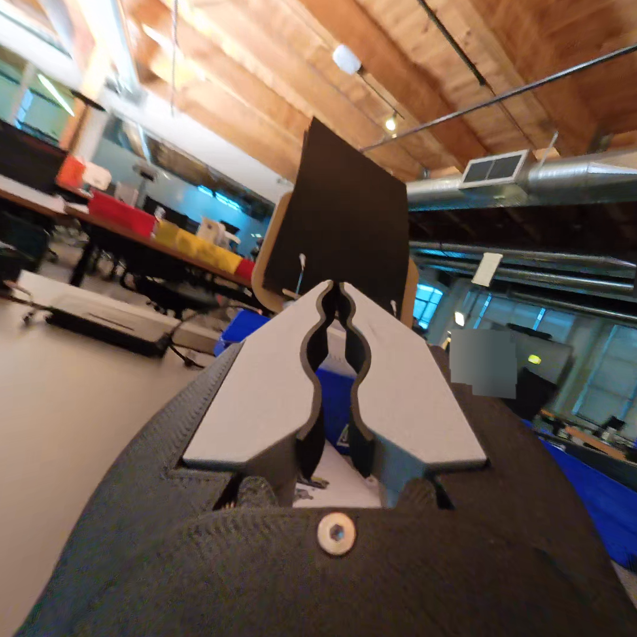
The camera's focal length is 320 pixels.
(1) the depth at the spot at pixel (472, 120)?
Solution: 3.59 m.
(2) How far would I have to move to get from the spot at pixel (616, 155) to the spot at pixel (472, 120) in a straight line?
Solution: 1.75 m.
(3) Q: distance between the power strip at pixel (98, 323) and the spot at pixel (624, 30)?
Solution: 3.58 m.
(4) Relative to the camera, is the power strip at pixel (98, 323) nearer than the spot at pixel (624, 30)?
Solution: Yes.
